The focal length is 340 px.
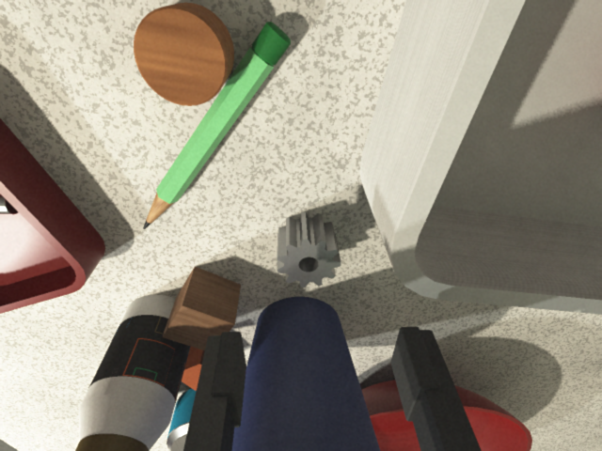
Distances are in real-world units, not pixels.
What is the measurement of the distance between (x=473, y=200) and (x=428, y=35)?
0.094 metres

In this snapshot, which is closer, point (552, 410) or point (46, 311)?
point (46, 311)

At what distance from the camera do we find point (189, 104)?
0.121m

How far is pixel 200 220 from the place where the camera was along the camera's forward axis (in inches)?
6.85

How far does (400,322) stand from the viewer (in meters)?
0.227

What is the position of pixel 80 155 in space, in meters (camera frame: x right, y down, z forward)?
(-0.097, -0.031, 0.152)

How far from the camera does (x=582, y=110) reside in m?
0.144

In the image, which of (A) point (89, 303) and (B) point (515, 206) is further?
(A) point (89, 303)

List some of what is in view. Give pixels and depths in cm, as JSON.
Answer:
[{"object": "cup", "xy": [302, 384], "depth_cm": 15.6}, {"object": "cylinder", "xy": [183, 53], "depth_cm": 11.2}, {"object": "cube", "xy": [202, 309], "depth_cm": 17.4}, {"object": "bottle", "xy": [134, 381], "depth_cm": 16.1}, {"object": "gear", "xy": [308, 244], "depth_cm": 15.6}, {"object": "pencil", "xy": [220, 116], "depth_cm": 13.4}]

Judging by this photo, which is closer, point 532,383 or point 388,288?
point 388,288

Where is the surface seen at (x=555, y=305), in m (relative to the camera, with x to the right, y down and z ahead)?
(0.097, 0.031, 0.131)

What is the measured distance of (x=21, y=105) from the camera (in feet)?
0.455

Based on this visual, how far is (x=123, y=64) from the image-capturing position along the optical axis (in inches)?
5.16

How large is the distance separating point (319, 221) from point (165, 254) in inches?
3.40

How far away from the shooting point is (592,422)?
32.1 cm

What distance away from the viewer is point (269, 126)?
0.482 ft

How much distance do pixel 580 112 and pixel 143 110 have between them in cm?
18.3

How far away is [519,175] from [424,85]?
93mm
